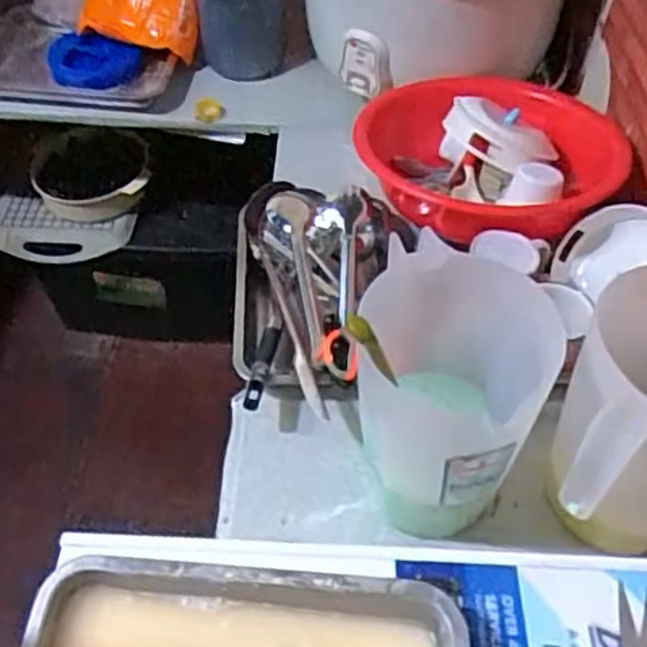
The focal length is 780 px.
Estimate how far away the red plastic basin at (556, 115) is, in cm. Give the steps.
Edge pixels: (361, 163), (632, 148)
Physical span ~ 37.6 cm
Span in pixels = sqrt((632 - 361)**2 + (163 - 148)**2) = 271 px
Distance = focal length * physical span / span in pixels = 780 * 37.6 / 271 = 108.2 cm
